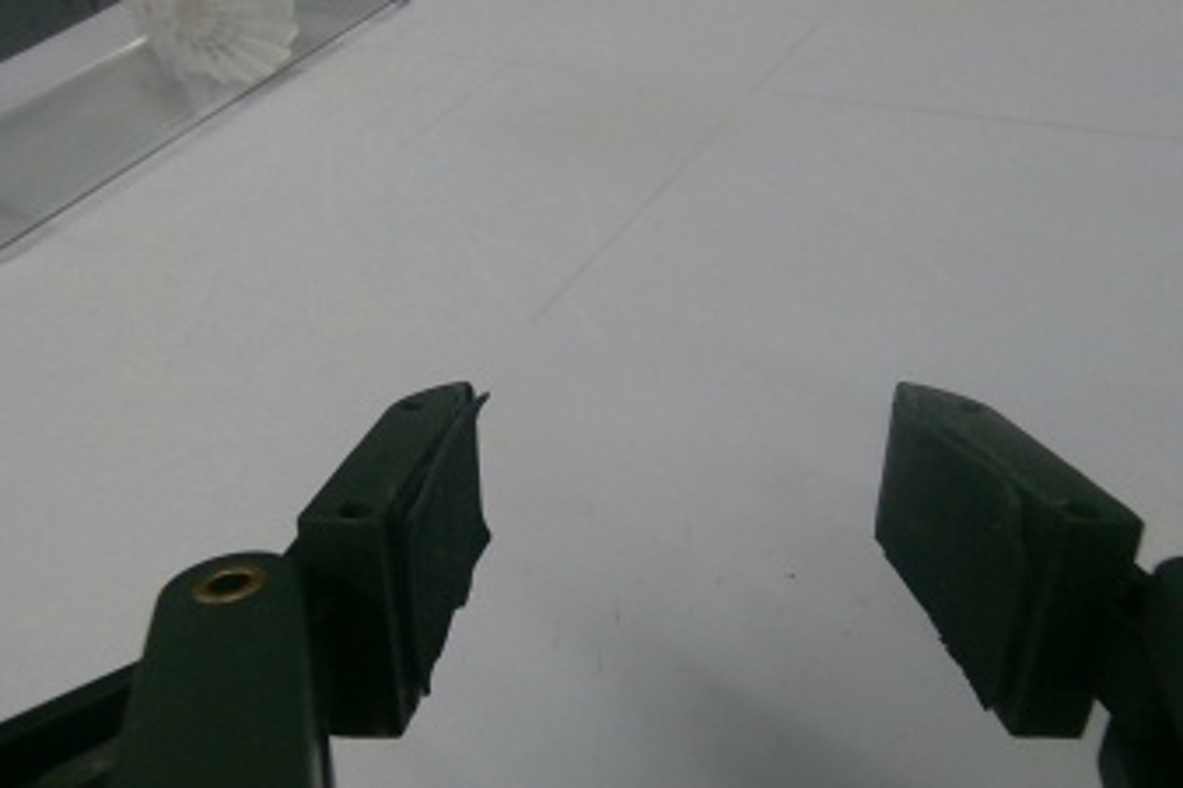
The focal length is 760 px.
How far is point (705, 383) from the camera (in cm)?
18.6
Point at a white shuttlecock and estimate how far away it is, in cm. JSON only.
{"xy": [218, 40], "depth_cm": 37.6}
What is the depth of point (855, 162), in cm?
23.7
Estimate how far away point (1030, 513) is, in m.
0.075
